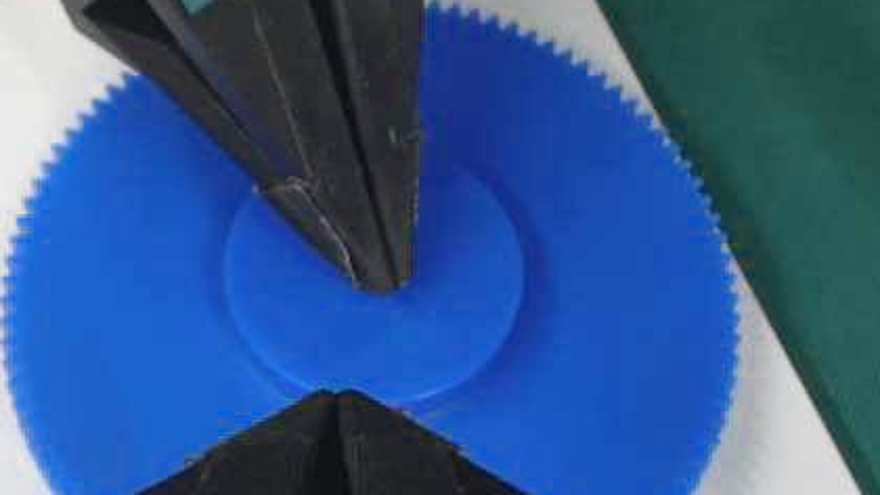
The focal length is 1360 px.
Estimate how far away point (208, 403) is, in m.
0.284
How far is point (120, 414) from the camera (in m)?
0.281
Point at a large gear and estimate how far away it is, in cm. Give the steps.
Pixel: (581, 336)
Edge pixels: (14, 245), (733, 288)
Size in pixels = sqrt((733 - 14)^2 + (288 - 245)^2) = 720 px
True size ≈ 15.5 cm
Depth = focal length * true size / size in pixels = 1360 * 15.5 / 720 = 29.3 cm
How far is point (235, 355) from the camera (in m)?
0.289
